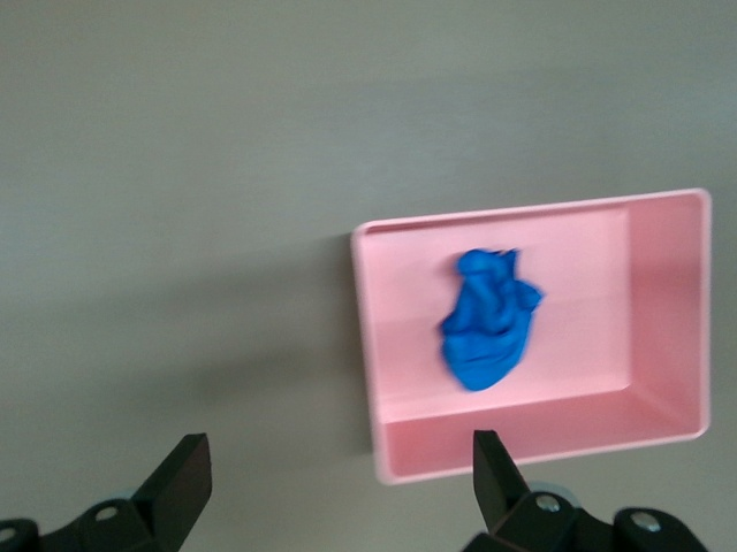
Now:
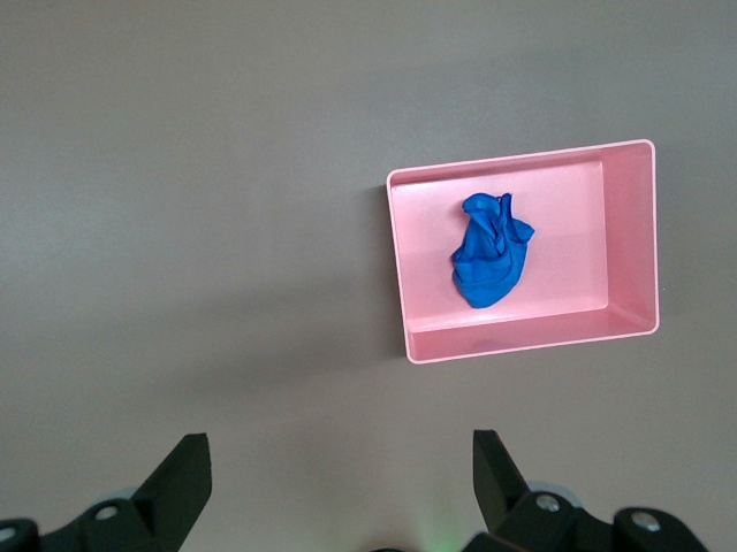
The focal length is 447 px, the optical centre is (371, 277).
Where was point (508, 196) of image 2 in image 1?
[512, 253]
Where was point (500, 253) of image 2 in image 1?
[504, 328]
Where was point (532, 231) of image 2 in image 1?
[540, 296]
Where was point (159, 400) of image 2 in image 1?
[41, 516]
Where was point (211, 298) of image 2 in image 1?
[116, 379]
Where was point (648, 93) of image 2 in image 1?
[685, 126]
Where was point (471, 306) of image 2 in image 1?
[463, 388]
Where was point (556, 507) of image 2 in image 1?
on the gripper
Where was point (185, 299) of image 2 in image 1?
[80, 380]
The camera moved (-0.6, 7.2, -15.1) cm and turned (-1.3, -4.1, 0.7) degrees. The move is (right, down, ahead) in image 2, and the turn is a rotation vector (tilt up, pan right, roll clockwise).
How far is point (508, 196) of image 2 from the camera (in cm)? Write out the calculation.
In image 1: (512, 253)
Lens distortion: small
Corrected for the turn = (512, 253) rotated by (1.3, 4.1, -0.7) degrees = (548, 240)
Parallax in y = 240 - 196 = 44 px
Pixels from centre = 240 - 277 = -37 px
Depth = (focal length * move down - pixels from centre * move ahead) / parallax = (447 * 7.2 - (-37) * (-15.1)) / 44 = (3218.4 - 558.7) / 44 = 2659.7 / 44 = 60.4 cm
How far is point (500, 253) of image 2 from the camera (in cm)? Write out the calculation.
In image 1: (504, 328)
Lens distortion: small
Corrected for the turn = (504, 328) rotated by (1.3, 4.1, -0.7) degrees = (540, 317)
Parallax in y = 317 - 253 = 64 px
Pixels from centre = 317 - 277 = 40 px
Depth = (focal length * move down - pixels from centre * move ahead) / parallax = (447 * 7.2 - 40 * (-15.1)) / 64 = (3218.4 - (-604)) / 64 = 3822.4 / 64 = 59.7 cm
